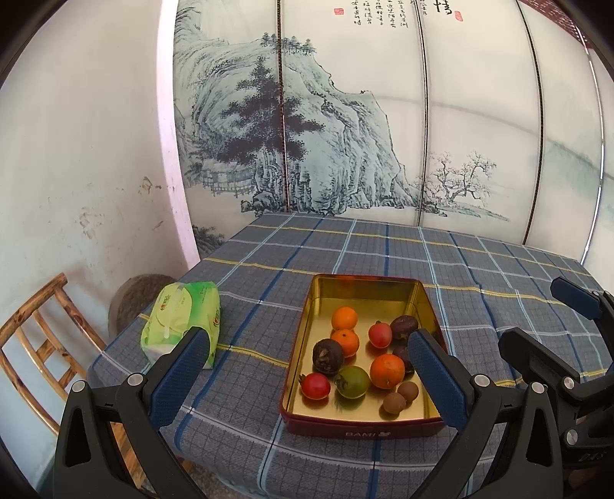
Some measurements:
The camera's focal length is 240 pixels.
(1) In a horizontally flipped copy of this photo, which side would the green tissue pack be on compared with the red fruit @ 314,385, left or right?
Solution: right
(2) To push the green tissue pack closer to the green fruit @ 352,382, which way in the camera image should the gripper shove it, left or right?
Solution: right
